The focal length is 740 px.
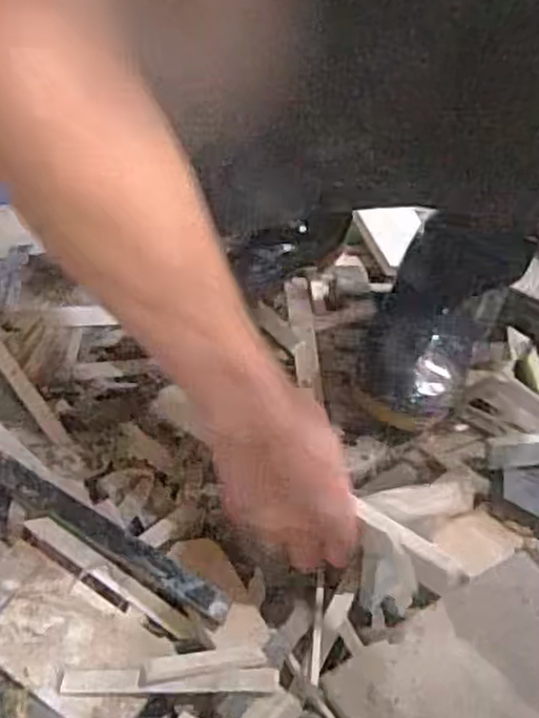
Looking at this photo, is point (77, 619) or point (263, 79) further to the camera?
point (263, 79)

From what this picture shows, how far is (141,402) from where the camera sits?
23.52 inches

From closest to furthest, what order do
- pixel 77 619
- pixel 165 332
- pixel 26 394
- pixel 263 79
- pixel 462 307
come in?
pixel 165 332
pixel 77 619
pixel 263 79
pixel 26 394
pixel 462 307

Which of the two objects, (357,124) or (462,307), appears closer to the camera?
(357,124)

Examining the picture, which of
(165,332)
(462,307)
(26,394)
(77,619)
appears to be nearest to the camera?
(165,332)

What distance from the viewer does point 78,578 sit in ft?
1.567

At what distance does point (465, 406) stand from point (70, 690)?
1.431 feet

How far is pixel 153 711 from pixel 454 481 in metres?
0.277

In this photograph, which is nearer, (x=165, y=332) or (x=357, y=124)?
(x=165, y=332)

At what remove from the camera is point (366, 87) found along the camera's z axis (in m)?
0.498

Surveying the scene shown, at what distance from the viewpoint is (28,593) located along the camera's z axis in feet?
1.521

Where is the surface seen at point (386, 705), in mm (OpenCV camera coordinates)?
(70, 211, 443)

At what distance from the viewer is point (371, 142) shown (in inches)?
20.93

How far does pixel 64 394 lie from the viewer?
60.1 cm

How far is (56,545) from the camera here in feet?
1.578

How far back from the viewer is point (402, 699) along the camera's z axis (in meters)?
0.446

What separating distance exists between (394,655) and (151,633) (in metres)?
0.156

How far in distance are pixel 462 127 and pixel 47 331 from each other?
1.169 feet

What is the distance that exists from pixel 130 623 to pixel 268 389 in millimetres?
184

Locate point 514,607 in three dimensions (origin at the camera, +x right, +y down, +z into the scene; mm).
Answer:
(157, 162, 484)

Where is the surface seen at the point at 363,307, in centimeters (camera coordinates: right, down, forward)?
(8.5, -4.7, 70.2)

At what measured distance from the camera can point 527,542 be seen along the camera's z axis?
59.7 centimetres

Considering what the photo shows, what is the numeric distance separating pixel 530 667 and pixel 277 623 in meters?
0.157
